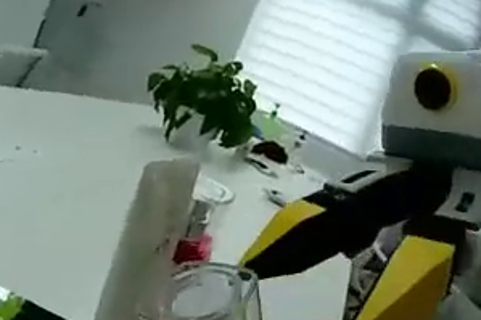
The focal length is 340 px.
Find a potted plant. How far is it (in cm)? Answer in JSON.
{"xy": [206, 100], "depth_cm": 98.1}
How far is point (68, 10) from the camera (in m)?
2.98
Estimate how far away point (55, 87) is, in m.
3.15
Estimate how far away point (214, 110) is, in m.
1.00
